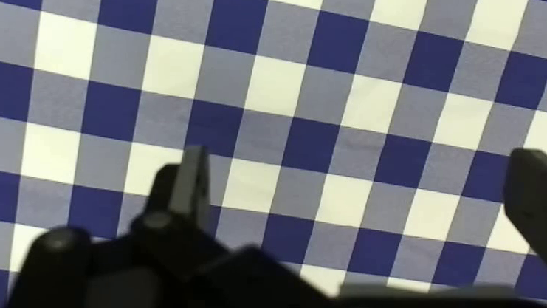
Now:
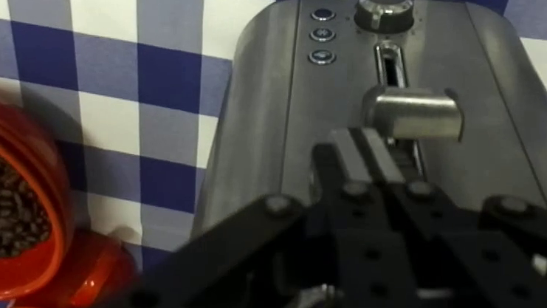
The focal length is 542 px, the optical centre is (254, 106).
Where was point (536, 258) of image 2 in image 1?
on the gripper
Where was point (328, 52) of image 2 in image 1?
out of view
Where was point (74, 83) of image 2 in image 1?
out of view
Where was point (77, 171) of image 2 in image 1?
out of view
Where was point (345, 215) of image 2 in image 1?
on the gripper
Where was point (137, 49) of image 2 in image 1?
out of view
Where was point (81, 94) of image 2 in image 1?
out of view
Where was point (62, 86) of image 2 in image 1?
out of view
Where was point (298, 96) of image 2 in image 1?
out of view
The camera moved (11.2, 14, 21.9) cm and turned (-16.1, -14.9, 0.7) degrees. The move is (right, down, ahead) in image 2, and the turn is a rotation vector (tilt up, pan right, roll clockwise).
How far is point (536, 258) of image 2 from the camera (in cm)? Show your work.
Match in image 1: it moves with the camera, so can't triangulate
Depth by eye ~ 11.3 cm
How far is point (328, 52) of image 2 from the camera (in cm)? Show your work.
Match in image 1: out of view, so can't triangulate
Depth by eye ~ 23.2 cm
